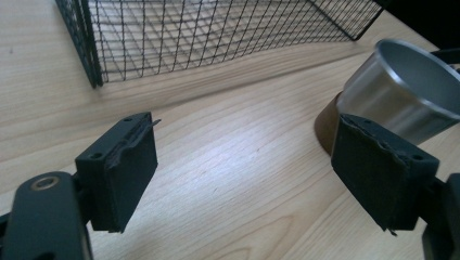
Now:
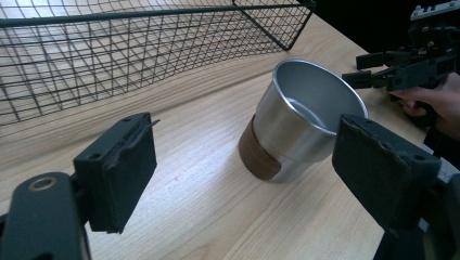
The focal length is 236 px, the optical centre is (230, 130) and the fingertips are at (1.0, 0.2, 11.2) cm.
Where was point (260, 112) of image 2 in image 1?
[353, 90]
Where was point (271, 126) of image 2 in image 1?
[365, 103]
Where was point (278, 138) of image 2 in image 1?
[372, 115]
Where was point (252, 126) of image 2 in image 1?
[335, 106]
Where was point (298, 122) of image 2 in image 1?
[403, 99]
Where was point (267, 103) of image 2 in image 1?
[364, 80]
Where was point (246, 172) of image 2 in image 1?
[324, 153]
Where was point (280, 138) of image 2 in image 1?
[374, 116]
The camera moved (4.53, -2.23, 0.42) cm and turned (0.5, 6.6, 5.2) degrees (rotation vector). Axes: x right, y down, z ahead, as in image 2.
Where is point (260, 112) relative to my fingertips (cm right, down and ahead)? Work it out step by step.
Match in image 1: (353, 90)
Lens distortion: small
Corrected for the turn = (353, 90) rotated by (-0.5, -6.6, -5.2) degrees = (316, 85)
Shift in x = 316 - 260 = 56 px
Pixels from centre = 316 - 230 = 86 px
Depth = (focal length · move right - pixels from centre · move ahead) / shift = (236 · 4.53 - 86 · 0.42) / 56 = (1069.08 - 36.12) / 56 = 1032.96 / 56 = 18.4 cm
Right of the camera = (x - centre x) · depth / focal length = (260 - 230) · 18.4 / 236 = 2.3 cm
Down from the camera = (y - centre y) · depth / focal length = (112 - 130) · 18.4 / 236 = -1.4 cm
Offset = (right, down, depth) - fingertips = (2.3, -1.4, 18.4) - (1.0, 0.2, 11.2) = (1.3, -1.6, 7.2) cm
Would closing now pinch that exact spot? no
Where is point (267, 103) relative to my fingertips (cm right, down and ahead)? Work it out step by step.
Match in image 1: (364, 80)
Lens distortion: small
Corrected for the turn = (364, 80) rotated by (-0.5, -6.6, -5.2) degrees = (325, 75)
Shift in x = 325 - 267 = 58 px
Pixels from centre = 325 - 230 = 95 px
Depth = (focal length · move right - pixels from centre · move ahead) / shift = (236 · 4.53 - 95 · 0.42) / 58 = (1069.08 - 39.9) / 58 = 1029.18 / 58 = 17.7 cm
Right of the camera = (x - centre x) · depth / focal length = (267 - 230) · 17.7 / 236 = 2.8 cm
Down from the camera = (y - centre y) · depth / focal length = (103 - 130) · 17.7 / 236 = -2.0 cm
Offset = (right, down, depth) - fingertips = (2.8, -2.0, 17.7) - (1.0, 0.2, 11.2) = (1.8, -2.2, 6.5) cm
Would closing now pinch that exact spot? no
